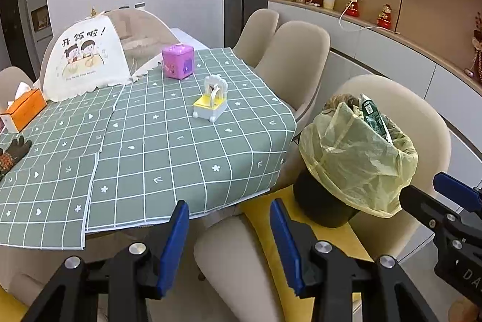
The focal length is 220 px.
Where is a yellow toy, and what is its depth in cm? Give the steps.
Location: (208, 107)
Opposite edges: (204, 118), (222, 78)
Apparent size = sqrt((222 - 204)^2 + (118 - 78)^2) = 44 px
True size ≈ 9.6 cm
Distance = focal length * true size / apparent size = 220 * 9.6 / 44 = 48.0 cm
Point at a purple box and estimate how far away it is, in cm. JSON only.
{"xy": [178, 56], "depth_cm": 58.0}
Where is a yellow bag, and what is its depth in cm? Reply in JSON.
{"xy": [362, 170], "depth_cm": 35.2}
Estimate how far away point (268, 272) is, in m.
0.520
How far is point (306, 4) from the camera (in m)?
1.147
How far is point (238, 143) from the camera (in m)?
0.421
